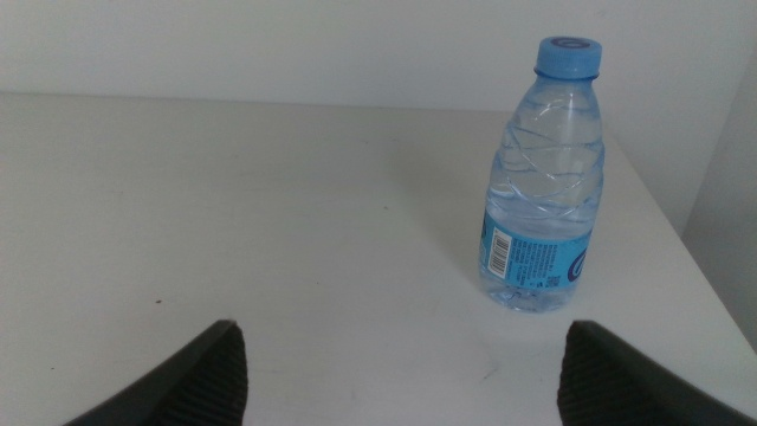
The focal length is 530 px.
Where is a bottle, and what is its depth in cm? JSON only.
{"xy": [545, 179], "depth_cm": 29.5}
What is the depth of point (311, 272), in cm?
37.7
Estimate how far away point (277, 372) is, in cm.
30.1
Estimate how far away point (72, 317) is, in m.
0.336
